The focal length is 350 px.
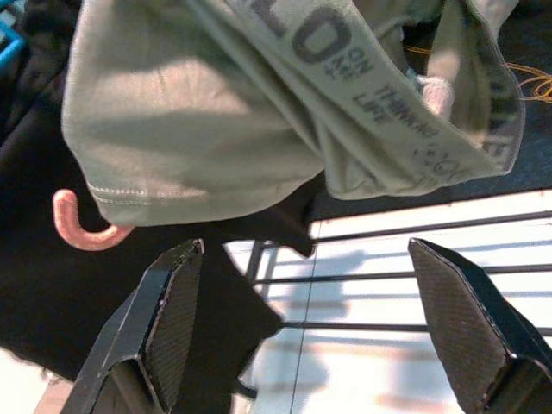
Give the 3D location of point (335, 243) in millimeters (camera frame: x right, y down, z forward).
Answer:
(139, 102, 848)

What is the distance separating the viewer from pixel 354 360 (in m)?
0.711

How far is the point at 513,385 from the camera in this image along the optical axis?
69 millimetres

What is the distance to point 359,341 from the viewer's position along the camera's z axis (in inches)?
28.54

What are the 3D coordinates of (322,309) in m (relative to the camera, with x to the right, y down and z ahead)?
(0.100, 0.243, 0.788)

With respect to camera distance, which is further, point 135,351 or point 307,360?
point 307,360

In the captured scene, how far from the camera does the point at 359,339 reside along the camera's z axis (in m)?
0.728

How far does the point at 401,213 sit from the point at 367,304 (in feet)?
0.739

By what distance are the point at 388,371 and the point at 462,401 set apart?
0.674m

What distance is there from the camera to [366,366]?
69.5cm

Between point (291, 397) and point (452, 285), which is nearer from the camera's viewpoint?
point (452, 285)

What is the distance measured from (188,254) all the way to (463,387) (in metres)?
0.077

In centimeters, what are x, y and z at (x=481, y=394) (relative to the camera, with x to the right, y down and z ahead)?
(4.4, 4.2, 7.5)

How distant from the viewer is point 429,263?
10.1 centimetres

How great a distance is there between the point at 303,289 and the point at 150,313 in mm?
779

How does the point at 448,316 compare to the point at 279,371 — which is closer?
the point at 448,316

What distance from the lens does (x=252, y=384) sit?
0.775 meters

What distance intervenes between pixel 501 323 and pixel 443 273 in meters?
0.022

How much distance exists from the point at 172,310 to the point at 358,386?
71.1 centimetres

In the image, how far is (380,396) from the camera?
65.1cm

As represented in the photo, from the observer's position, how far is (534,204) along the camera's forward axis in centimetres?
70.2
